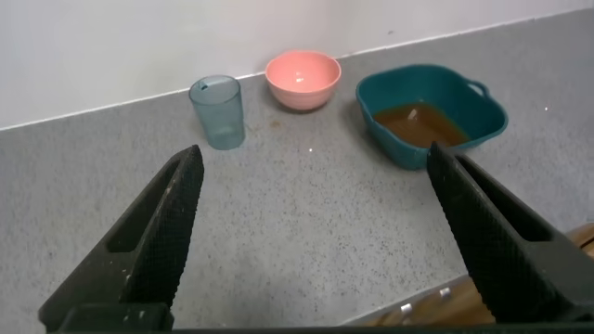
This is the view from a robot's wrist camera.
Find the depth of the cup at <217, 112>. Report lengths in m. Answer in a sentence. The cup at <217, 112> sits 0.482 metres from the camera.
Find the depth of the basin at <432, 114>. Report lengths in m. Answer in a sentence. The basin at <432, 114> sits 0.579 metres from the camera.
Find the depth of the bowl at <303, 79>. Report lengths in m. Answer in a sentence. The bowl at <303, 79> sits 0.641 metres from the camera.
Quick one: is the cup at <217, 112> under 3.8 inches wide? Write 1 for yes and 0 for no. 1
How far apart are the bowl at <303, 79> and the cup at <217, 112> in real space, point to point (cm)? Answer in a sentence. The Euclidean distance from the bowl at <303, 79> to the cup at <217, 112> measures 23.6 centimetres.
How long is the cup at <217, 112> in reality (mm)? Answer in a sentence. Measured end to end, the cup at <217, 112> is approximately 128 millimetres.
